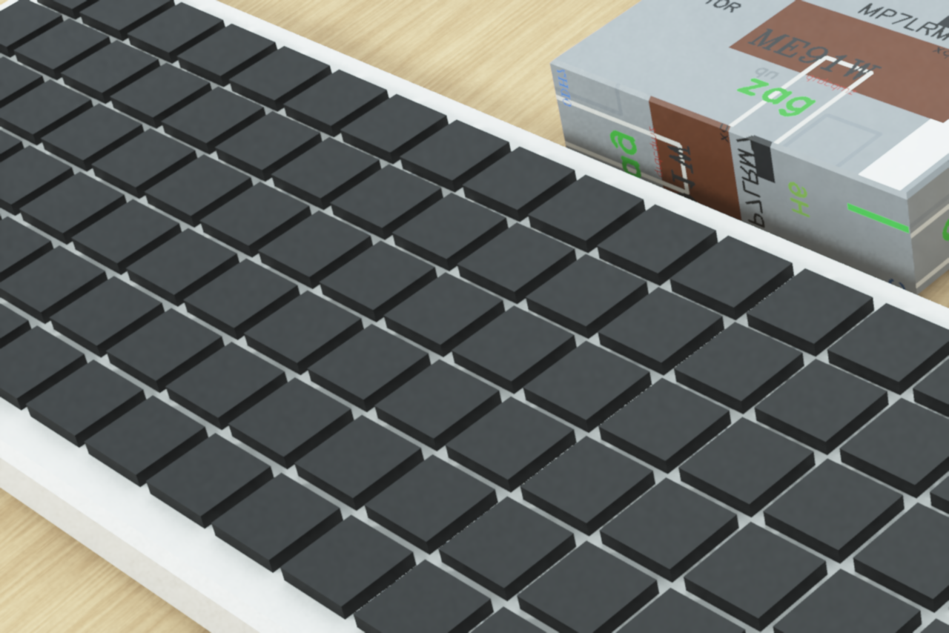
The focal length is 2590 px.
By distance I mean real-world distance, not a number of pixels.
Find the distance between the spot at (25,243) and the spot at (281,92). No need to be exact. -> 67 millimetres
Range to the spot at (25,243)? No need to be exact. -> 526 millimetres
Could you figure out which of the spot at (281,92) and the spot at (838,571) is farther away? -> the spot at (281,92)
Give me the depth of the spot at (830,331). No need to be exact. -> 455 millimetres
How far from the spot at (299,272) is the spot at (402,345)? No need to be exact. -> 35 millimetres
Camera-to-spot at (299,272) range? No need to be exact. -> 500 millimetres
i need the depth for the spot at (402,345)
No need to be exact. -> 475 millimetres
